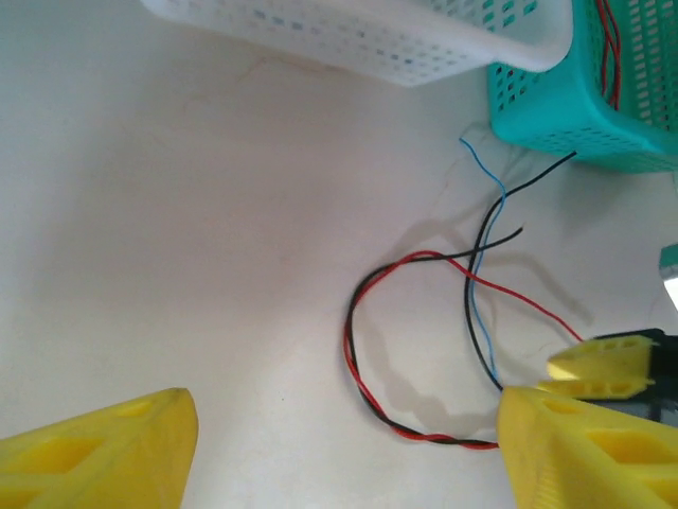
Input: If you stretched a string from the spot at [247, 67] straight to the spot at [513, 333], how long would it be?
Output: 27.4 cm
Input: Estimate the true distance between the spot at [47, 299] and the spot at [510, 95].
Output: 33.0 cm
Input: How far back from the lens is the spot at [247, 67]?
Output: 26.2 cm
Input: What distance is the spot at [180, 189] from the camera at?
Output: 23.4 cm
Input: Work out how far the spot at [180, 189] is from the spot at [332, 411].
Output: 15.9 cm
